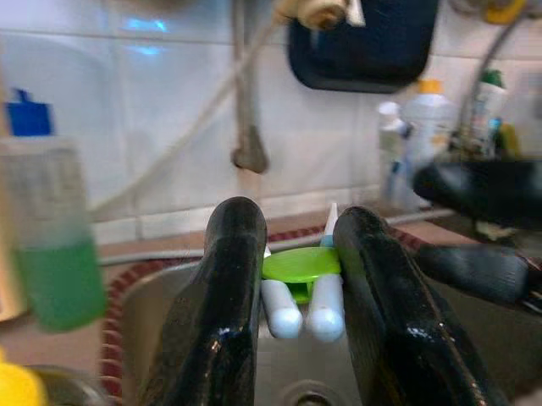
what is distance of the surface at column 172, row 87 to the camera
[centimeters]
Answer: 46.1 cm
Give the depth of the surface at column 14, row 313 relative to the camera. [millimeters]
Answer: 291 mm
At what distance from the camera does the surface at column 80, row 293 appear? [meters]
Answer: 0.305 m
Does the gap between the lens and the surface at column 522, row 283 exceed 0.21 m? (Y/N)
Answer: N
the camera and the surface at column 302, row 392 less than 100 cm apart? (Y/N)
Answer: Y
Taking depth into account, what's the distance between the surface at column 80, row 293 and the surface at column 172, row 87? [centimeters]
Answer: 28.8 cm
